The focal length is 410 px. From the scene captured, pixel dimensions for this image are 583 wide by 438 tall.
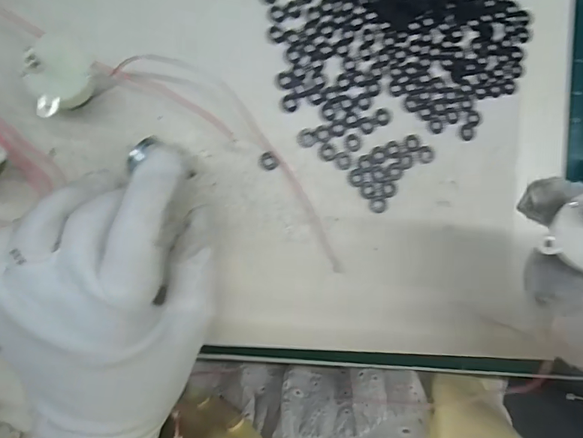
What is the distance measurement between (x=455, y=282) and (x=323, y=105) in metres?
0.13

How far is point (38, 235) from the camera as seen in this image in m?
0.18

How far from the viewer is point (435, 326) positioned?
0.25m

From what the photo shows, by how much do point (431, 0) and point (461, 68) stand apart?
46 mm

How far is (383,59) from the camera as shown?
10.00 inches

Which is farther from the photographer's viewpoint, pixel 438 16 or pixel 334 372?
pixel 334 372

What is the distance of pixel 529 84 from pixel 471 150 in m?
0.06

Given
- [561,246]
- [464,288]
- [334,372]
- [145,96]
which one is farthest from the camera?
[334,372]

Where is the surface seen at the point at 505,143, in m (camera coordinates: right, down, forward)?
(0.138, -0.049, 0.267)

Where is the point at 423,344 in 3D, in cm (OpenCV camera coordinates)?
(8.0, 7.6, 24.9)

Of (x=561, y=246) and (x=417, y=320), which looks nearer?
(x=561, y=246)

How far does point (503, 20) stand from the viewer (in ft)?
0.88

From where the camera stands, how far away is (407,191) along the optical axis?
0.25 metres

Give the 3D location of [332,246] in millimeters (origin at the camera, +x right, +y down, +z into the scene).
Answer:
(24, 16, 243)

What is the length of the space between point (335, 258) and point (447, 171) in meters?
0.09

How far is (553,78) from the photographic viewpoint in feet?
0.89

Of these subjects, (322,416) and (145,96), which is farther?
(322,416)

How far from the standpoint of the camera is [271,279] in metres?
0.24

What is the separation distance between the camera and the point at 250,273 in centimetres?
23.4

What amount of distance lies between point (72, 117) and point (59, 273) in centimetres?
9.1

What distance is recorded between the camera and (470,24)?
0.26 meters

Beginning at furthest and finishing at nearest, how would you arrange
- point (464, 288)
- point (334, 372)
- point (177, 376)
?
1. point (334, 372)
2. point (464, 288)
3. point (177, 376)

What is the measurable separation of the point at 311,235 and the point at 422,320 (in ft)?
0.28
